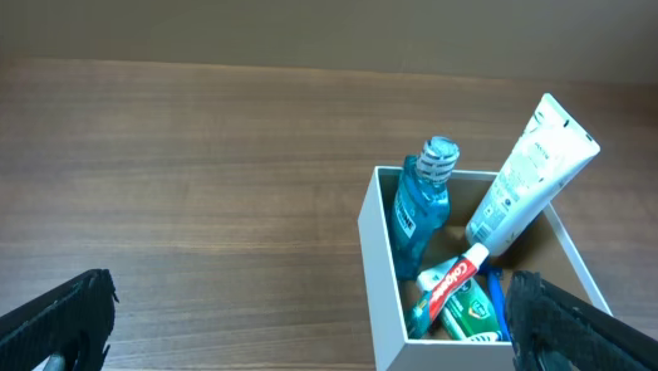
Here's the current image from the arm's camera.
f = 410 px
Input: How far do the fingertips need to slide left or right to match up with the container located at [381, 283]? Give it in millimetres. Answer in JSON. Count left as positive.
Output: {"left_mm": -65}
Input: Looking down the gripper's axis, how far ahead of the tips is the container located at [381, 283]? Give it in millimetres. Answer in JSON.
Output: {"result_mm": 217}
